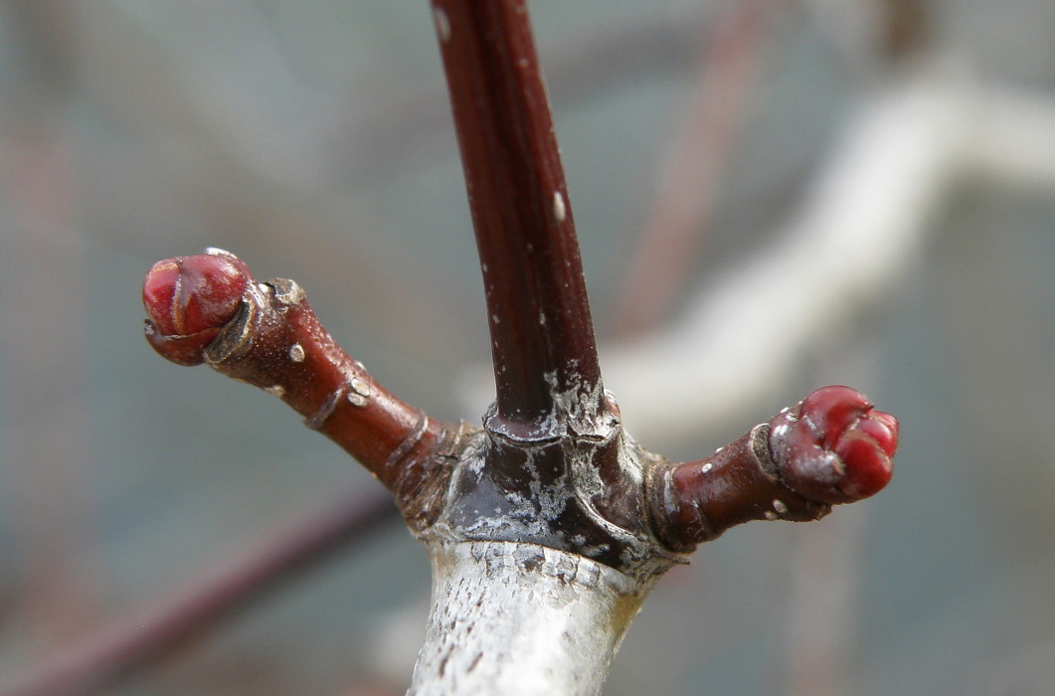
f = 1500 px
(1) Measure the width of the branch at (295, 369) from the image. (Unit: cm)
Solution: 0.3
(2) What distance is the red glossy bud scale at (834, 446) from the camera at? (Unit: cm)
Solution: 4.7
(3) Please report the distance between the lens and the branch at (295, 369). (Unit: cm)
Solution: 5.2
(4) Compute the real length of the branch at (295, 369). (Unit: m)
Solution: 0.012
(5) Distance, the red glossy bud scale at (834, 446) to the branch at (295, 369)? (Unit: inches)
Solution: 0.7
